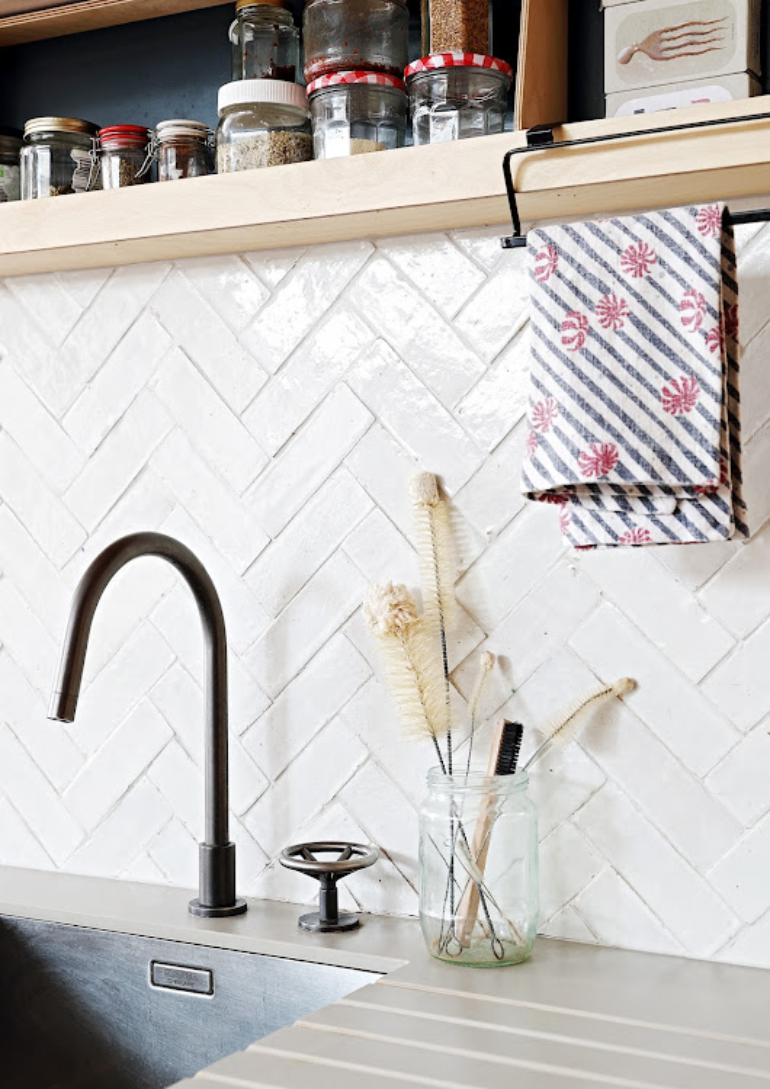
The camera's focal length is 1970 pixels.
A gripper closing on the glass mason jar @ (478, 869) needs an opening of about 11 cm.
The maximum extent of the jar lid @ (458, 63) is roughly 9 cm.
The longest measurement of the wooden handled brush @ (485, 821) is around 21 cm.
